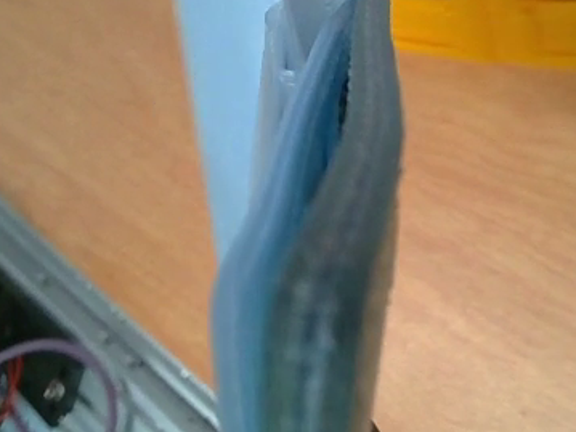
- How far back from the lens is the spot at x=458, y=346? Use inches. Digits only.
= 11.5
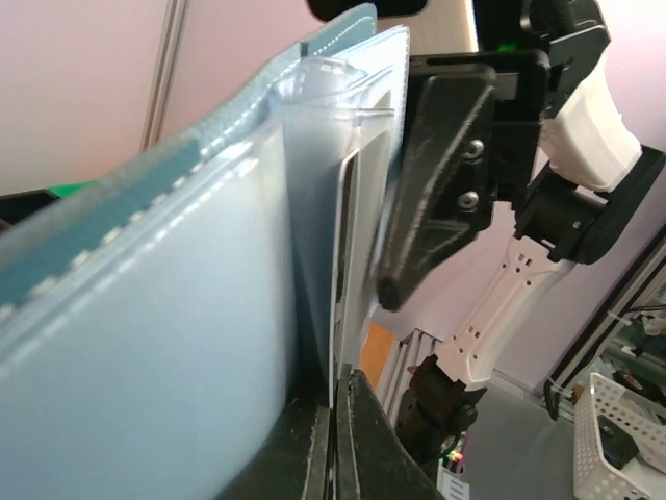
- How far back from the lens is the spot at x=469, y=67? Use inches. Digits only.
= 5.5
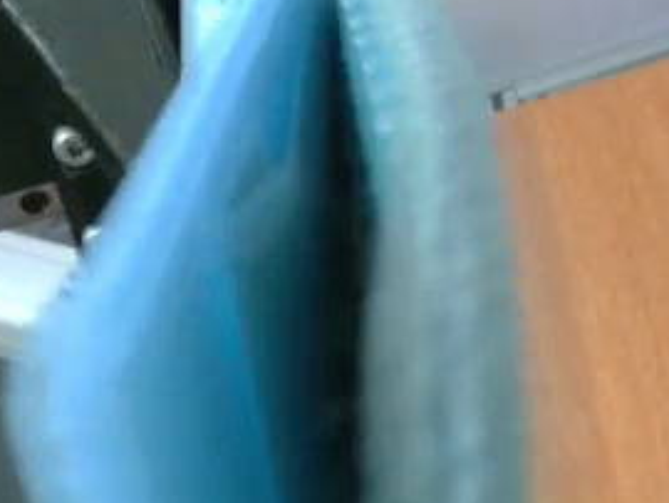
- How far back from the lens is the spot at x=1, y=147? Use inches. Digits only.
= 6.7
